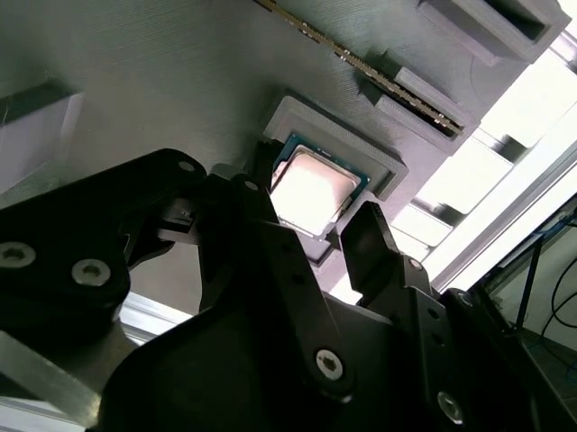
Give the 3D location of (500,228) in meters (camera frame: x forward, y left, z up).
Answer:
(0.180, -0.109, -0.007)

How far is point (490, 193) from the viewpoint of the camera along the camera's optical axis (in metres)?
0.170

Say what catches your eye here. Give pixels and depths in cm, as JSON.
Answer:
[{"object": "cpu", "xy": [311, 189], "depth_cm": 14.5}]

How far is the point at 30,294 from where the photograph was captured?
0.190ft

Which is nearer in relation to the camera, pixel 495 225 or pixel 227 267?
pixel 227 267

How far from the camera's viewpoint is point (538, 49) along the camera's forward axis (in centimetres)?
10.8

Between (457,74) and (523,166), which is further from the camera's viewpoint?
(523,166)

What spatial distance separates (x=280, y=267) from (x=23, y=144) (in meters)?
0.101

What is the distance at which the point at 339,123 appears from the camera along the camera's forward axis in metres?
0.139

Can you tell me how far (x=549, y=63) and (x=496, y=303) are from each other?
4.171ft

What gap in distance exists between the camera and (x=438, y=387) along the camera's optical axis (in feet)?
0.225

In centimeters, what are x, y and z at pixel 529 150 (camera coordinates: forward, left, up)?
(15.9, -10.9, 2.9)

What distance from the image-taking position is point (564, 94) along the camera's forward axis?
146mm

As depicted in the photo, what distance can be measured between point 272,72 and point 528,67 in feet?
0.334

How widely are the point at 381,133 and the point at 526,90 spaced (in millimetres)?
62

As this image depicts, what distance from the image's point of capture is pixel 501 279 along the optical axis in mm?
1174

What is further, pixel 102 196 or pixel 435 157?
pixel 435 157

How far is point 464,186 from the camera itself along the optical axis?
0.551ft
